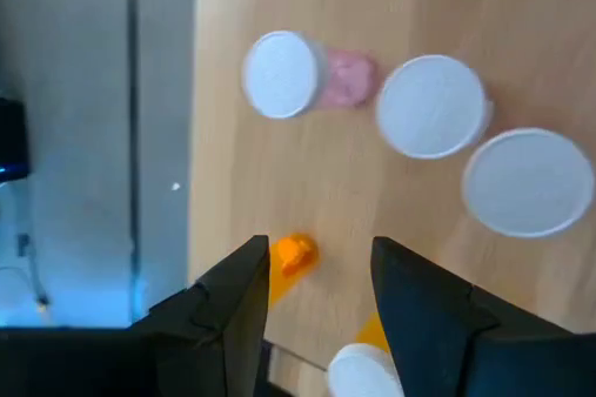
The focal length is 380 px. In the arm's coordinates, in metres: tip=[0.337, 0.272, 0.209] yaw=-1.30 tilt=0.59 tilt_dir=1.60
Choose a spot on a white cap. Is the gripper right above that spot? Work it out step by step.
White cap: pixel (529, 180)
Where the gripper would land: (403, 202)
Error right in the image ≈ 0.046 m
Error up in the image ≈ 0.025 m
Image right, in the arm's axes = (cos(yaw), sin(yaw)) = (cos(-1.30), sin(-1.30)) = (0.267, -0.964)
Image up, in the arm's axes = (-sin(yaw), cos(yaw)) = (0.964, 0.267)
Move = error right * image right + error up * image up = 0.046 * (0.267, -0.964) + 0.025 * (0.964, 0.267) = (0.036, -0.038) m
Target = tip + move = (0.337, 0.272) + (0.036, -0.038) = (0.373, 0.234) m
Distance to move = sqrt(0.036^2 + (-0.038)^2) = 0.052 m
Lined up (within 0.02 m)? 0.052 >= 0.02, so no
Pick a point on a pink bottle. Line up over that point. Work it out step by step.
Pink bottle: pixel (305, 78)
Where the gripper would land: (403, 202)
Error right in the image ≈ -0.013 m
Error up in the image ≈ 0.050 m
Image right, in the arm's axes = (cos(yaw), sin(yaw)) = (cos(-1.30), sin(-1.30)) = (0.267, -0.964)
Image up, in the arm's axes = (-sin(yaw), cos(yaw)) = (0.964, 0.267)
Move = error right * image right + error up * image up = -0.013 * (0.267, -0.964) + 0.050 * (0.964, 0.267) = (0.045, 0.026) m
Target = tip + move = (0.337, 0.272) + (0.045, 0.026) = (0.382, 0.298) m
Distance to move = sqrt(0.045^2 + 0.026^2) = 0.052 m
Already lined up (within 0.02 m)? 0.052 >= 0.02, so no
